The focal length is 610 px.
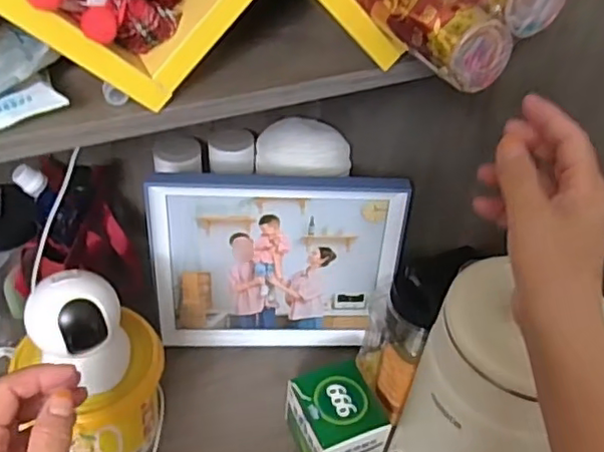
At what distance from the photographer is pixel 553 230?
33.2cm

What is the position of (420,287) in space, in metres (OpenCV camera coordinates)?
(0.119, 0.061, 0.598)

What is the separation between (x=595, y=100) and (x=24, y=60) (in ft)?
1.31

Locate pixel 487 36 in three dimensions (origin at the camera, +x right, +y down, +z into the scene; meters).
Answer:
(0.115, -0.117, 0.378)

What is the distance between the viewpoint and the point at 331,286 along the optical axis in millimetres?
724

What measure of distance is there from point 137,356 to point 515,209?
39.2cm

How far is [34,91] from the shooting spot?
395mm

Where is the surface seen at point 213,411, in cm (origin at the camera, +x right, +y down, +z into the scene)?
(-10.0, 21.2, 68.6)

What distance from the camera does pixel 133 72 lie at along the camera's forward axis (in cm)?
39.6

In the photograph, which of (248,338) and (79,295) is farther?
(248,338)

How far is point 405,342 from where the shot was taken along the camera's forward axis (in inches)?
23.89

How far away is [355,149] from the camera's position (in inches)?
31.18

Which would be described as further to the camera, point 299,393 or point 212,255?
point 212,255

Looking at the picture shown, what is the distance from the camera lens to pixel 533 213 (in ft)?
1.10

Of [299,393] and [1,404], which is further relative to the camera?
[299,393]

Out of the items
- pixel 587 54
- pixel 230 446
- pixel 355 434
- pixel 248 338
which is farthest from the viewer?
pixel 248 338

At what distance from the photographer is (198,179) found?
646 mm

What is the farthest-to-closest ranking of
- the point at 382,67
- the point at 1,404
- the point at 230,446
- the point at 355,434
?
the point at 230,446, the point at 355,434, the point at 382,67, the point at 1,404

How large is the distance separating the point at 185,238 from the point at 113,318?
168 mm

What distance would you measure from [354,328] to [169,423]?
0.24m

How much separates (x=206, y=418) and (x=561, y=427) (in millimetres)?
440

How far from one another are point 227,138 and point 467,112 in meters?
0.34

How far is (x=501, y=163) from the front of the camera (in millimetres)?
359
